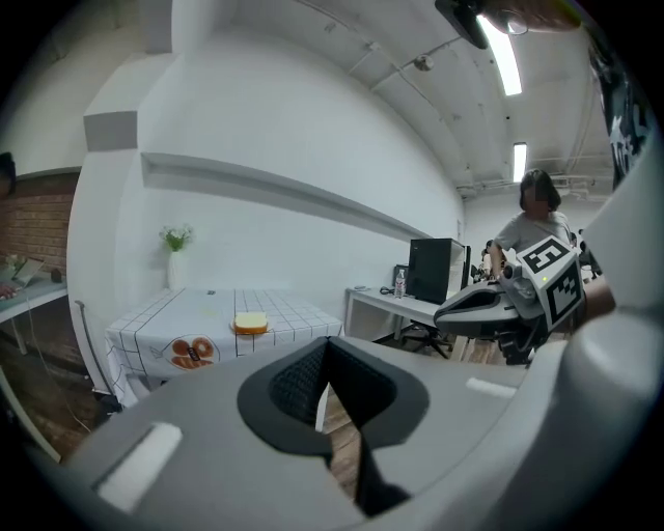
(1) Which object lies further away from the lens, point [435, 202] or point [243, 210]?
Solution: Point [435, 202].
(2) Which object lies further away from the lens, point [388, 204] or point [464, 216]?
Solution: Point [464, 216].
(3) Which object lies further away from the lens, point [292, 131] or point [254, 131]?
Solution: Point [292, 131].
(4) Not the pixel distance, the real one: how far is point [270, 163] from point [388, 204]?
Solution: 1127 mm.
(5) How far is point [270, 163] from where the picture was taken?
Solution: 806 mm.
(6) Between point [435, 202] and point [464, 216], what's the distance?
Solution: 2516 mm.
